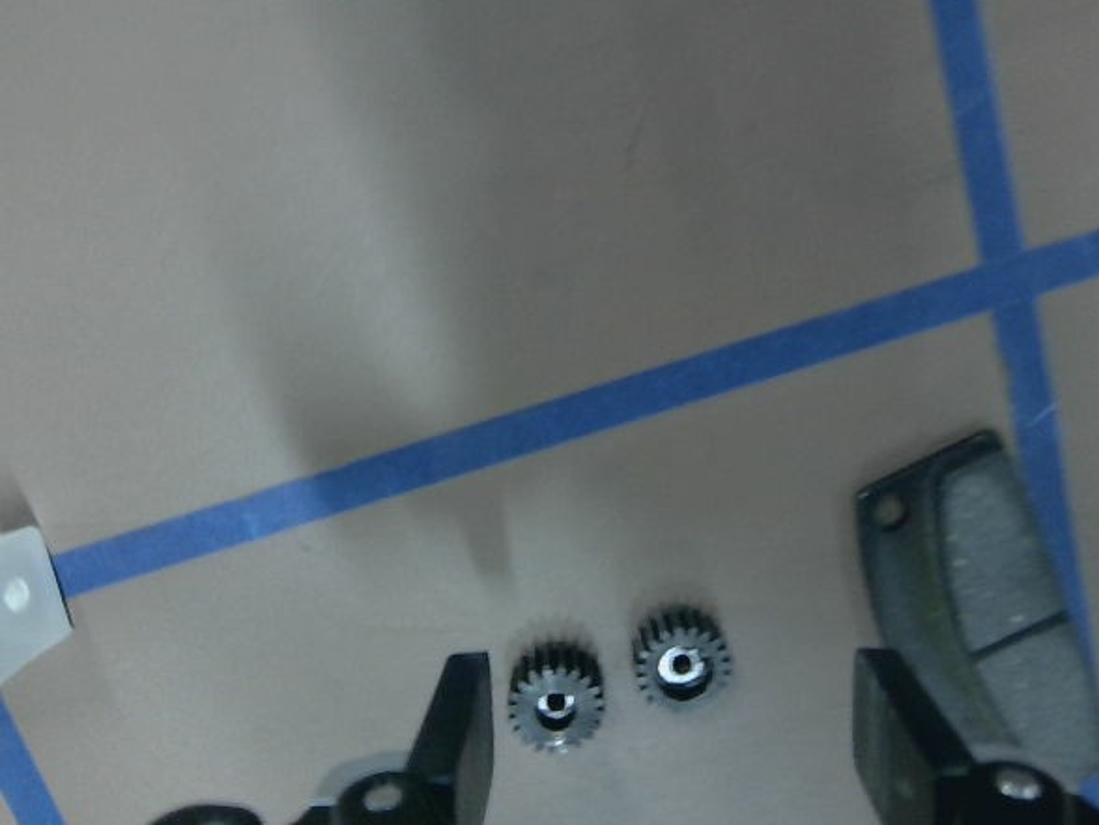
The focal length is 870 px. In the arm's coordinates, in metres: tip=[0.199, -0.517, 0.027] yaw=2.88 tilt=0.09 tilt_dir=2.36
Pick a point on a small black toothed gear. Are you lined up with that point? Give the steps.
Small black toothed gear: pixel (679, 648)
Where the gripper would land: (645, 605)
Gap right in the picture: about 0.006 m
Gap up in the picture: about -0.009 m
Picture right, in the arm's axes = (cos(yaw), sin(yaw)) = (cos(2.88), sin(2.88)) = (-0.966, 0.259)
Picture up, in the arm's axes = (-sin(yaw), cos(yaw)) = (-0.259, -0.966)
Move = gap right * picture right + gap up * picture up = 0.006 * (-0.966, 0.259) + (-0.009) * (-0.259, -0.966) = (-0.003, 0.010) m
Goal = tip + move = (0.199, -0.517) + (-0.003, 0.010) = (0.196, -0.507) m
Length of the move = sqrt((-0.003)^2 + 0.010^2) = 0.010 m
Lined up (within 0.02 m)? 0.010 < 0.02, so yes
